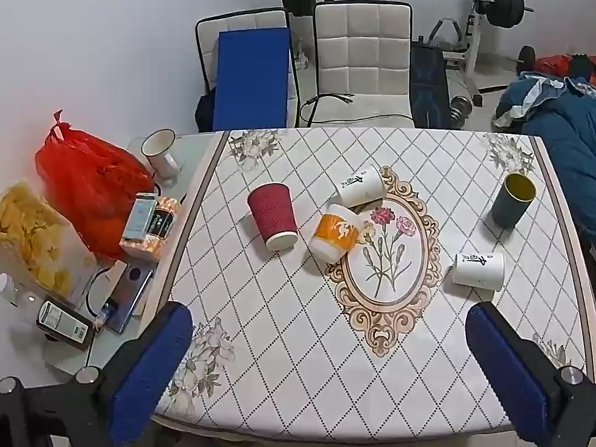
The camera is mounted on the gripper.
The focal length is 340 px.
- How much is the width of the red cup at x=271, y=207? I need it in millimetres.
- 72 millimetres
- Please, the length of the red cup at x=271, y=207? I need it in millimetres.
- 126 millimetres
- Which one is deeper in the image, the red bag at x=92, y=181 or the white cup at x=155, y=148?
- the white cup
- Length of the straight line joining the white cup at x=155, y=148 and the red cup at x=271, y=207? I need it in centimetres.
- 38 centimetres
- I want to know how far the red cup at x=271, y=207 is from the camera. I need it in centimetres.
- 62 centimetres
